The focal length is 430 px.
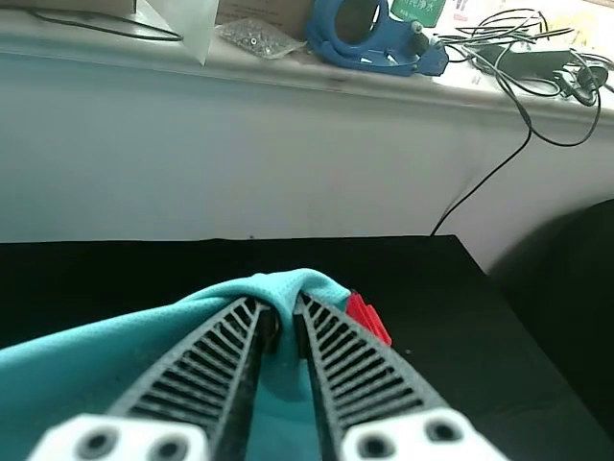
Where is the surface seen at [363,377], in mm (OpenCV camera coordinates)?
(13, 32, 91)

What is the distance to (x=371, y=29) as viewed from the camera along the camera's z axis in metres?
0.488

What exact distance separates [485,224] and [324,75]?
45.0 centimetres

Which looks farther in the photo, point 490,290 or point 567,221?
point 567,221

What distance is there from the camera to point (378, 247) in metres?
0.695

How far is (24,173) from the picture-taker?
498 mm

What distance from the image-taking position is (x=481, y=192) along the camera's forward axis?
0.728 metres

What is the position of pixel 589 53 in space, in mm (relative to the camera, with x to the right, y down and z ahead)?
(435, -258, 657)

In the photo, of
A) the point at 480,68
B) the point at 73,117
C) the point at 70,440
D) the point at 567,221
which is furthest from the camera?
the point at 567,221

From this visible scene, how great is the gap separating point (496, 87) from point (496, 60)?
0.049 m

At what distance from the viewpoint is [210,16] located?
34.7 cm

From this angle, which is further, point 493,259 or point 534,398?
point 493,259

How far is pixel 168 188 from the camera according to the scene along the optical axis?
564mm

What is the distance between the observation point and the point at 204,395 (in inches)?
3.47

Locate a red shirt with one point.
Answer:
(366, 320)

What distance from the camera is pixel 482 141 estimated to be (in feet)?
2.142

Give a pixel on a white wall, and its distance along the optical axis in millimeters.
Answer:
(289, 144), 566 millimeters

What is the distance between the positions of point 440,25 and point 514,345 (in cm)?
45.2

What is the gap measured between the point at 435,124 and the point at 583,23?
0.348m
